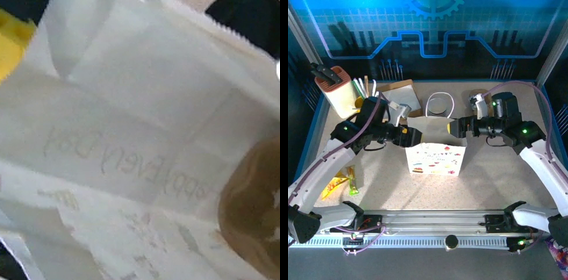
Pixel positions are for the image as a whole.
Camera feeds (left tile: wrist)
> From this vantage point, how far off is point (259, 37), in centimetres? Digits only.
34
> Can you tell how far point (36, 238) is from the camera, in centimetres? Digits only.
25
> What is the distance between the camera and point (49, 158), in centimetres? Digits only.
26
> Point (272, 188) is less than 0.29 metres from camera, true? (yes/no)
No.
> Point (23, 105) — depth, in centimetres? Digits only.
24
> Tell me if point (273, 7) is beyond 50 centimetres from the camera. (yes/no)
No.
